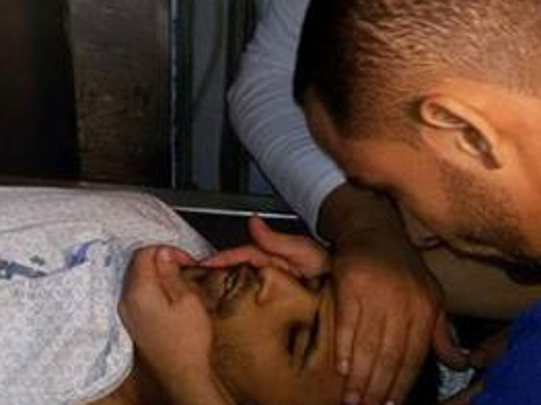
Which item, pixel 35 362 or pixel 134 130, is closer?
pixel 35 362

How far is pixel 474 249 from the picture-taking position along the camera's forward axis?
3.22ft

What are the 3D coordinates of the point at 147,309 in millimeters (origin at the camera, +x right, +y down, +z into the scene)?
(-126, 109, 1237)

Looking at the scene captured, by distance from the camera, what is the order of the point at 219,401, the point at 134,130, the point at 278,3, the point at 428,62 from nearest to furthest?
1. the point at 428,62
2. the point at 219,401
3. the point at 278,3
4. the point at 134,130

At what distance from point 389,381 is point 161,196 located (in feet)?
2.31

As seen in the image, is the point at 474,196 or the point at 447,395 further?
the point at 447,395

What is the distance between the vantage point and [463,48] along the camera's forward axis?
855 millimetres

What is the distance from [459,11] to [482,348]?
645 millimetres

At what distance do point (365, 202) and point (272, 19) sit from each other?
9.9 inches

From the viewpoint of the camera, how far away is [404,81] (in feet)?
2.86

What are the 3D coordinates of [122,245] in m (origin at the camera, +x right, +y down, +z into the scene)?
(-0.17, 0.05, 1.36)

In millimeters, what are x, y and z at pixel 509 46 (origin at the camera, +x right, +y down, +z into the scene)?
(166, -109, 855)

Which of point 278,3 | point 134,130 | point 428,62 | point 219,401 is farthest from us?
point 134,130

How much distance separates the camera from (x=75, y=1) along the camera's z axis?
1.85 meters

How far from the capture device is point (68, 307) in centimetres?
128

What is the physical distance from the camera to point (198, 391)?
3.86 feet

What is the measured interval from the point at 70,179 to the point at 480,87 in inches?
53.5

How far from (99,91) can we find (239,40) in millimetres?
266

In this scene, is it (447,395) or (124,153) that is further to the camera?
(124,153)

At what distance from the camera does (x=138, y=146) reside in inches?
81.5

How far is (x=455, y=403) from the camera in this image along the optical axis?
1.39 metres

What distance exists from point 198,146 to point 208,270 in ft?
3.19

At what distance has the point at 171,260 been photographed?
130cm
